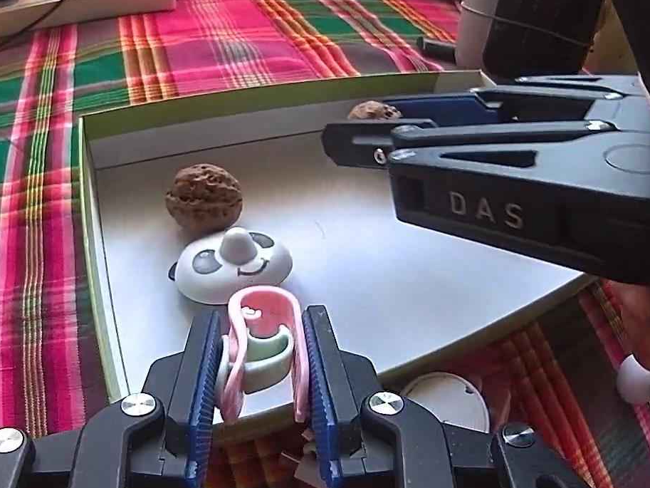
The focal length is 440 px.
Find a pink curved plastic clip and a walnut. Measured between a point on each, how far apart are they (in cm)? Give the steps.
Pink curved plastic clip: pixel (256, 310), depth ~ 12.8 cm
Walnut: pixel (205, 197), depth ~ 17.5 cm
Difference across the image ~ 4.1 cm
Depth difference = 17.5 - 12.8 = 4.7 cm
Distance = sqrt(difference across the image**2 + depth difference**2) = sqrt(4.1**2 + 4.7**2) = 6.2 cm
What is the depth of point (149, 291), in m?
0.169
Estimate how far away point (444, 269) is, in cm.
18.9
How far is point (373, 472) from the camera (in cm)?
6.5
